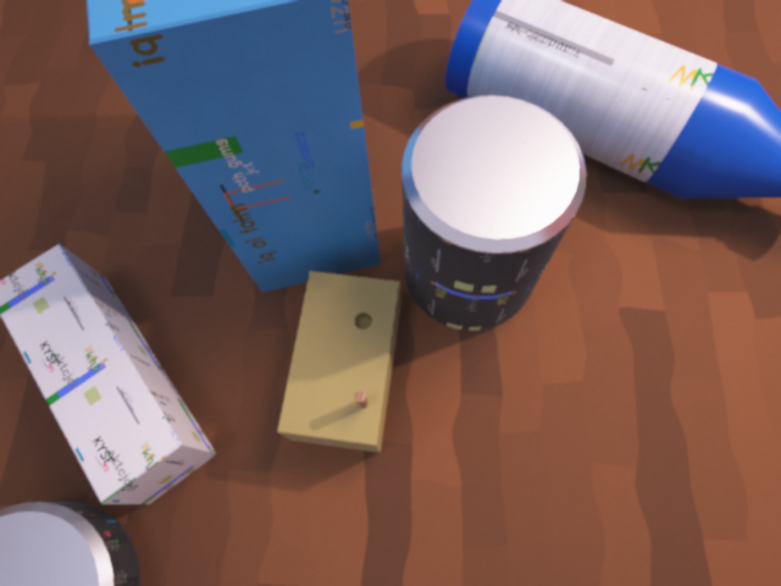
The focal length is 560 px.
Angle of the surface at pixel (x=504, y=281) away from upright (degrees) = 0
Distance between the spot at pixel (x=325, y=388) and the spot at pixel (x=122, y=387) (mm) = 93
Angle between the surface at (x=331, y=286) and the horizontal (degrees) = 0
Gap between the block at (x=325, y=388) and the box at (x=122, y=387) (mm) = 40
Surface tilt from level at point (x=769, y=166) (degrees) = 51
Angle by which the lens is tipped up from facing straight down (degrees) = 21
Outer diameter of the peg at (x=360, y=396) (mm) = 5
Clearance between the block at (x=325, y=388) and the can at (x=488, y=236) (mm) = 7
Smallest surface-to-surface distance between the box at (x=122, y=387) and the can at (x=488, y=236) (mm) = 133
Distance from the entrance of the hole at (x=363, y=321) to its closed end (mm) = 7
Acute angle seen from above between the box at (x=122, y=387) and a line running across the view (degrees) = 53
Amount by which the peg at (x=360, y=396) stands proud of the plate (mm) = 19
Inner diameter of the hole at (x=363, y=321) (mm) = 9
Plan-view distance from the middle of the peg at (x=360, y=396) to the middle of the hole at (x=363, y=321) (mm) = 41
